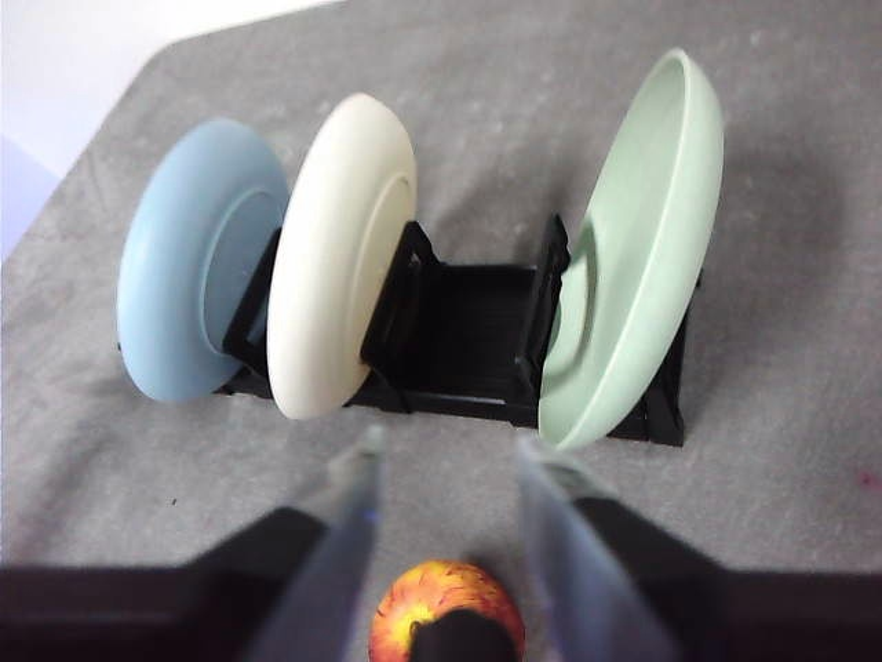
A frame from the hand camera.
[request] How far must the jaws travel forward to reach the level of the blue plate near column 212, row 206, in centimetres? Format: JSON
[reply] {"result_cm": 26.3}
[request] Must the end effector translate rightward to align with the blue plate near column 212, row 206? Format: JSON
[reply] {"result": false}
